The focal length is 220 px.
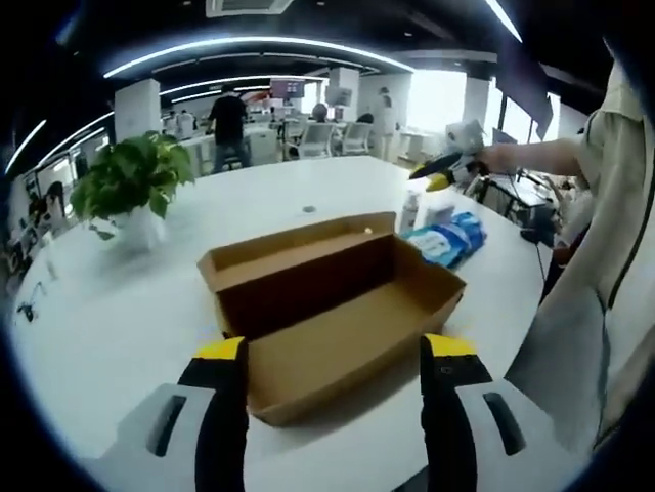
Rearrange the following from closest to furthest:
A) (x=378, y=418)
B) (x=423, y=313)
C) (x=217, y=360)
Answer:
(x=217, y=360)
(x=378, y=418)
(x=423, y=313)

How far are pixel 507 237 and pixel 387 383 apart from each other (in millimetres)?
640

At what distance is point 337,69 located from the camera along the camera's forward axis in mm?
4620

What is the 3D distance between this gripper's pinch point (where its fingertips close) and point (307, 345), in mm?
173

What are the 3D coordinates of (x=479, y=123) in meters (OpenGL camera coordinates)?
(0.286, 0.239, -0.309)

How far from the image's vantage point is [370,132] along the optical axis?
340.1 cm

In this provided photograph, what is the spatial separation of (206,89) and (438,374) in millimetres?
7112

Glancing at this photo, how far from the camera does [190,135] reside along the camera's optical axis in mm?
3729

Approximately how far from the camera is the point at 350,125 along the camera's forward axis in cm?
290.7

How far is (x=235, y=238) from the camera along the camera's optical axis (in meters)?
0.470

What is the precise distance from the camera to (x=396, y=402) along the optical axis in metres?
0.204

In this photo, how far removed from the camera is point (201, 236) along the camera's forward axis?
0.470m

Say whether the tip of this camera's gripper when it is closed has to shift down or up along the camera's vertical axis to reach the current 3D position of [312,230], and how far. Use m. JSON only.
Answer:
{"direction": "up", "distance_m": 0.080}

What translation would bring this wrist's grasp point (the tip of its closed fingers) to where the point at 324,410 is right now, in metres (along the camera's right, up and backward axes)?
(-0.010, -0.142, -0.072)

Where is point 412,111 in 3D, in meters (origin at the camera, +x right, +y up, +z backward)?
(1.978, 3.390, -4.518)

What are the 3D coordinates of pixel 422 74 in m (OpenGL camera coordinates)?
(2.209, 4.323, -3.914)

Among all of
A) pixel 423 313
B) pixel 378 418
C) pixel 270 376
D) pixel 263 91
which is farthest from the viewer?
pixel 263 91

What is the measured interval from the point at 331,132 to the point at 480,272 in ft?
8.577

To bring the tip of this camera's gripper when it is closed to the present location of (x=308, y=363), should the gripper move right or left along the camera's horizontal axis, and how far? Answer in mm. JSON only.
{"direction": "left", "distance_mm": 32}

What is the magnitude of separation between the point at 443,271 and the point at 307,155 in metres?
2.637

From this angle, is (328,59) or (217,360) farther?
(328,59)

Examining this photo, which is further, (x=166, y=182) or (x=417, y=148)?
(x=417, y=148)

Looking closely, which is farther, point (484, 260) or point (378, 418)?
point (484, 260)

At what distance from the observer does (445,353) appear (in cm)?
8.7

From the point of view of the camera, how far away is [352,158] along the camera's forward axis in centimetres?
120.5

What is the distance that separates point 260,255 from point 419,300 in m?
0.299

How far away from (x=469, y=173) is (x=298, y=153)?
2.490 meters
